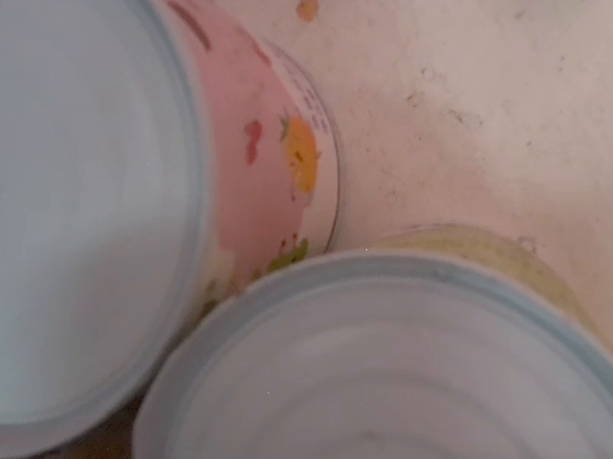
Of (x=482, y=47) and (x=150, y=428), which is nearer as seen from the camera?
(x=150, y=428)

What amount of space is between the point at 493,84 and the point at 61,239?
8.9cm

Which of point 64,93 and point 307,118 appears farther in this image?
point 307,118

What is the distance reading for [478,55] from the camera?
112mm

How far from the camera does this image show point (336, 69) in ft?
0.412

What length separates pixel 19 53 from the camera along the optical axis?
0.081m

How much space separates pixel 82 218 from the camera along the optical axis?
0.080 meters

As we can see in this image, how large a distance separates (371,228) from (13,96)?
7.4 cm

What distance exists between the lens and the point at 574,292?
0.354 feet

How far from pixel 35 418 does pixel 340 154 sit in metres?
0.076

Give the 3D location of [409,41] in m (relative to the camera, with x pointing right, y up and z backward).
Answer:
(0.025, 0.043, -0.118)

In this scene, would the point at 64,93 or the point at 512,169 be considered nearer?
the point at 64,93

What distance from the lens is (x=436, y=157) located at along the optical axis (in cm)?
11.8

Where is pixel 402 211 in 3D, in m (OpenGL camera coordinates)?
(0.024, 0.004, -0.122)

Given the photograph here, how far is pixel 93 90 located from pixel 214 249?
0.088 feet

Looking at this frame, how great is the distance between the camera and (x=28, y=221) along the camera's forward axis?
83 millimetres

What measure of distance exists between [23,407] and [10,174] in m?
0.032

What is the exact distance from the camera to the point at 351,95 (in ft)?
0.409

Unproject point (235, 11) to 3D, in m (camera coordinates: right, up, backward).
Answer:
(-0.017, 0.053, -0.134)

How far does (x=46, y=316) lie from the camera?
83mm
